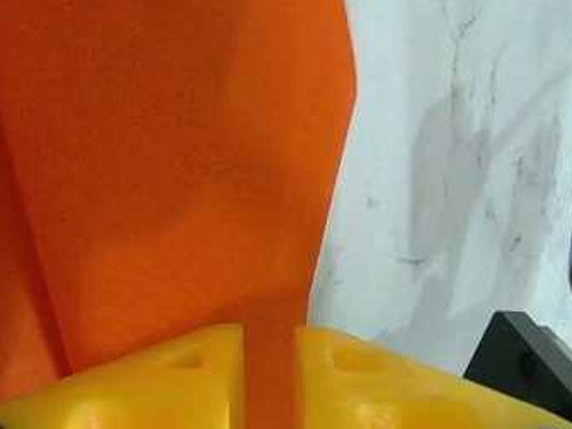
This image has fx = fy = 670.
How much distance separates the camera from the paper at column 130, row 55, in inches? 2.8 inches
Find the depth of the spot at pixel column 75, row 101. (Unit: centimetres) 6.8 centimetres
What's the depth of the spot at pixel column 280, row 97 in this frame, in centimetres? 8.7 centimetres
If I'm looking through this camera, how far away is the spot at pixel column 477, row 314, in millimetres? 258 millimetres
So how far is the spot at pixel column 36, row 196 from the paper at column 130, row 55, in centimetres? 1.8 centimetres
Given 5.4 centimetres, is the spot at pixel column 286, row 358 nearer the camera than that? no
